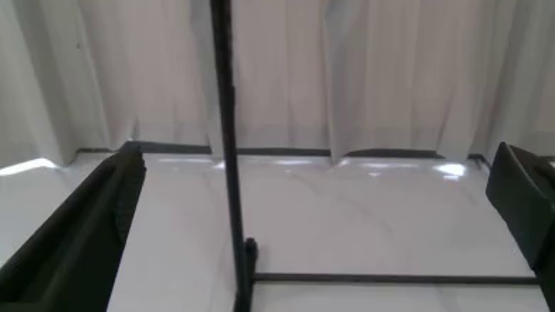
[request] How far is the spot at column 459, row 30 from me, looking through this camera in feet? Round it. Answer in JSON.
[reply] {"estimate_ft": 5}
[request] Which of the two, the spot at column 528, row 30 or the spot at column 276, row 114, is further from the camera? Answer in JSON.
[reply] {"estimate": "spot at column 276, row 114"}
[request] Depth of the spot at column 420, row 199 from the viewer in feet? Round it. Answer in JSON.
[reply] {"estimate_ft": 5}
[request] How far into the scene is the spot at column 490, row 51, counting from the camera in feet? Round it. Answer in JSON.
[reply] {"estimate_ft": 5}
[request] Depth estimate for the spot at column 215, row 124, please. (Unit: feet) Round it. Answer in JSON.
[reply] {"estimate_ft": 5}
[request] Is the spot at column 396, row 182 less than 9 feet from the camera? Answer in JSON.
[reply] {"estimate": true}
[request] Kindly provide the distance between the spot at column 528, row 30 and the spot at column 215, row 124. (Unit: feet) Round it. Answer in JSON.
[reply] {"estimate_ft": 3}
